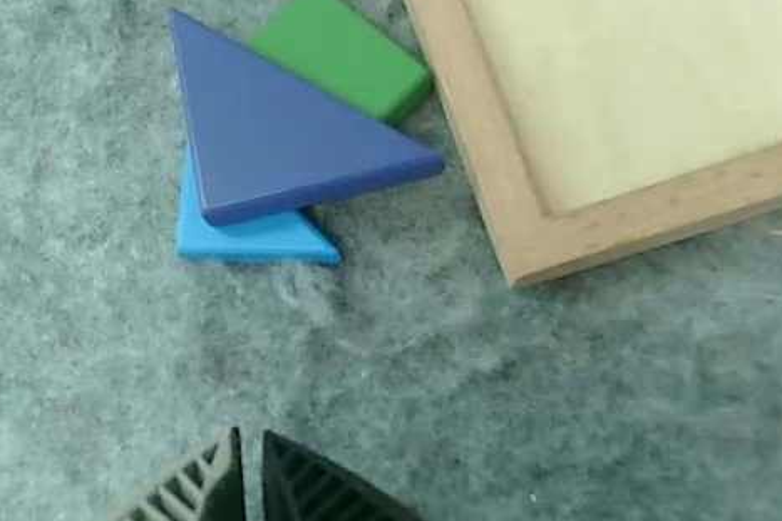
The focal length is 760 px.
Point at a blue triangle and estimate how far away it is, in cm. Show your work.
Position in the image: (278, 144)
Edges: (236, 221), (311, 85)
Apparent span = √((311 − 236)² + (221 − 85)²) = 155 px
Actual span ≈ 2.9 cm
Distance = focal length × actual span ÷ apparent span = 760 × 2.9 ÷ 155 = 14.2 cm
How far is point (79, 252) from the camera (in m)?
0.167
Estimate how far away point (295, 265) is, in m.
0.156
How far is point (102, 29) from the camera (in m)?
0.178
